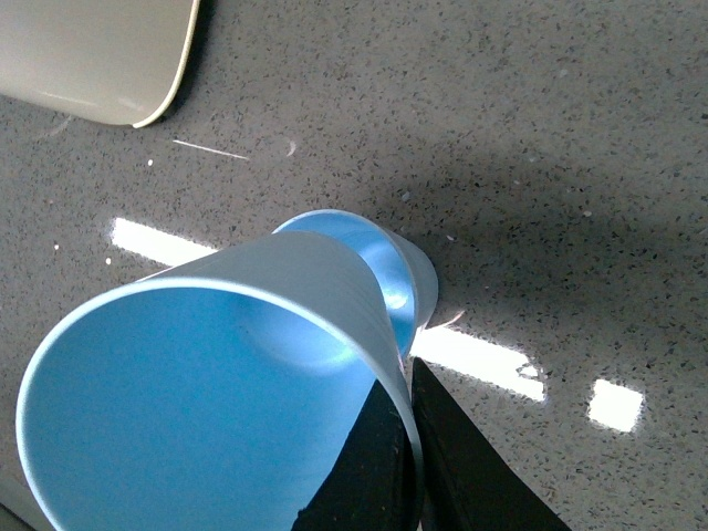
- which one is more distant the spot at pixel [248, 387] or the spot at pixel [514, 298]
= spot at pixel [514, 298]
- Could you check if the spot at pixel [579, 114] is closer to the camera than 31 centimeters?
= yes
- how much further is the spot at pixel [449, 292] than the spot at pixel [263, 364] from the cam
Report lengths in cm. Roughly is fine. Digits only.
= 8
